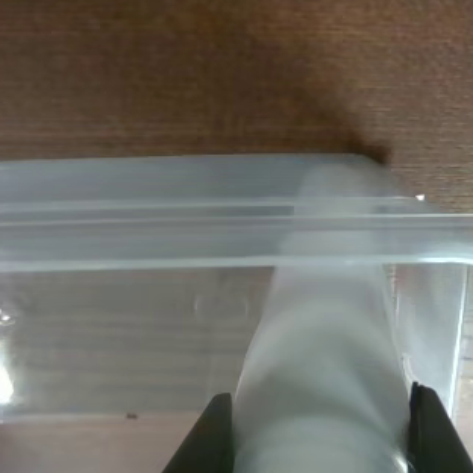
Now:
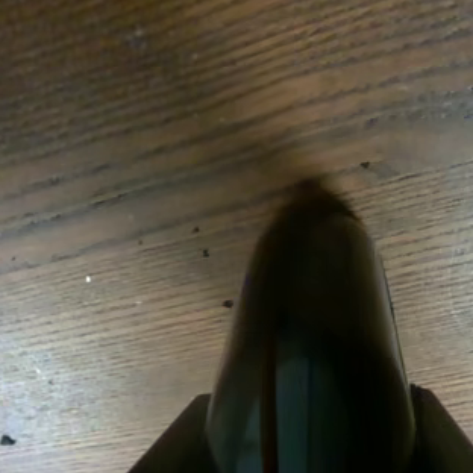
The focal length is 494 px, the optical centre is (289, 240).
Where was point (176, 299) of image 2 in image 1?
out of view
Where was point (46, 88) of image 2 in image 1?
out of view
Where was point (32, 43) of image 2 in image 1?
out of view
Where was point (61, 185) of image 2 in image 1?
out of view
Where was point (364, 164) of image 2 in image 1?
out of view
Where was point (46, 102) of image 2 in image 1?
out of view
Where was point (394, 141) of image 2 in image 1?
out of view
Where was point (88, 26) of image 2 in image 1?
out of view
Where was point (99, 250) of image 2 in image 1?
out of view
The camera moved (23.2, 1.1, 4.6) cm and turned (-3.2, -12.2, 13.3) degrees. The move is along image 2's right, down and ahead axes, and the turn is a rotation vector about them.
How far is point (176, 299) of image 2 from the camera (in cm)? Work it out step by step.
In image 1: out of view, so can't triangulate
Depth by eye ~ 13.9 cm
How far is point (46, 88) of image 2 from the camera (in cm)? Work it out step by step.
In image 1: out of view, so can't triangulate
Depth by eye ~ 11.5 cm
